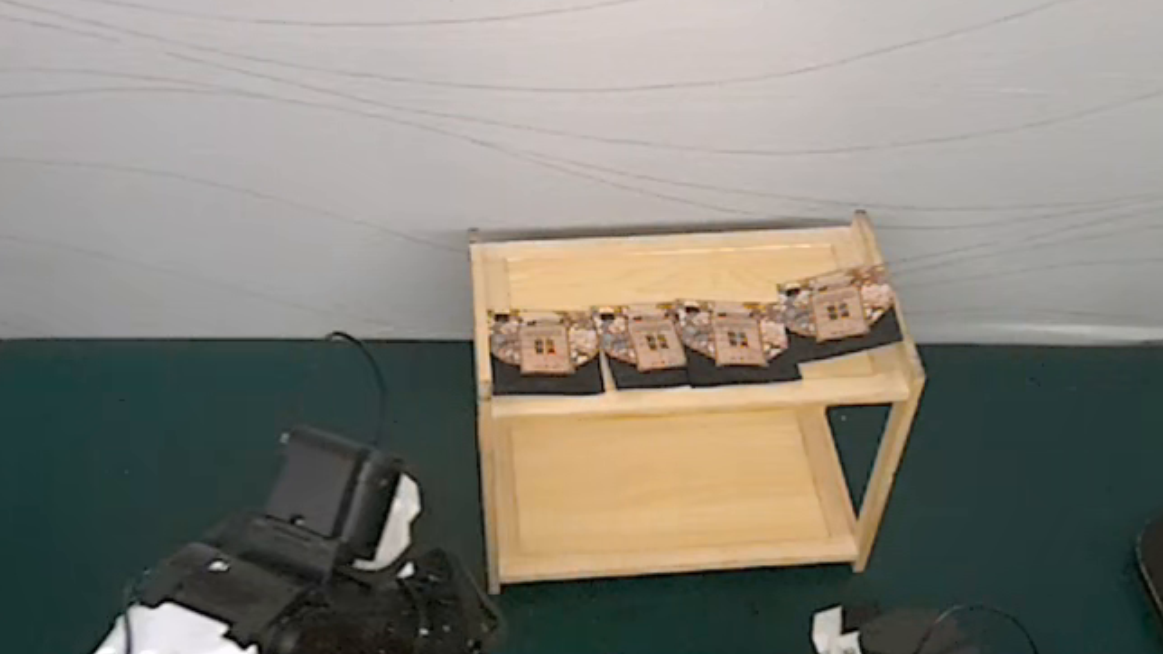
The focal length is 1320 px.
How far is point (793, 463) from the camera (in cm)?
114.4
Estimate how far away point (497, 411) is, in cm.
90.8
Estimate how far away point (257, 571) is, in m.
0.645
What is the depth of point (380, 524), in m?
0.692
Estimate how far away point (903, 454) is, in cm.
96.7
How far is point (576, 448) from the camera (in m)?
1.148
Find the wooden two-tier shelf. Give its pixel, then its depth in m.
(779, 477), 1.124 m
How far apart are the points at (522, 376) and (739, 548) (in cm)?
26.4
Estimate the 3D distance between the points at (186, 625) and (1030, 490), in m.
0.778
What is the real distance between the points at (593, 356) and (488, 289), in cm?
9.8
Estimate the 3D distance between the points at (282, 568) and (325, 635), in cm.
5.7
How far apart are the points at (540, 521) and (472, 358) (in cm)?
21.4
